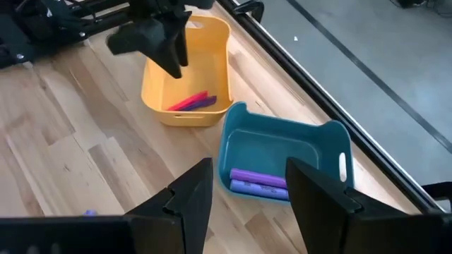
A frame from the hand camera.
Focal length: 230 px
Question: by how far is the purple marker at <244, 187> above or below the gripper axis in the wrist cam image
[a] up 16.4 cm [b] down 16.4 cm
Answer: b

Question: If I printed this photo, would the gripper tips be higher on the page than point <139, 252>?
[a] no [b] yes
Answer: b

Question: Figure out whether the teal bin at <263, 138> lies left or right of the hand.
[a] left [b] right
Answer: b

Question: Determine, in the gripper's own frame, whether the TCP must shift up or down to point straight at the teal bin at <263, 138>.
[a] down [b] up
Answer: a

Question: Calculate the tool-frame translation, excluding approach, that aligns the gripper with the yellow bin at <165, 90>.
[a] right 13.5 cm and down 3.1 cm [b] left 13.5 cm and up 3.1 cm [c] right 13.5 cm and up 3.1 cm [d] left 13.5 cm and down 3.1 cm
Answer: d

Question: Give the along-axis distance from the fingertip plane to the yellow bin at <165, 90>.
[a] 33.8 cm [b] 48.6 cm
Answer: a

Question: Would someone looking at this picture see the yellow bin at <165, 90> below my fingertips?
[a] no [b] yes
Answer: a

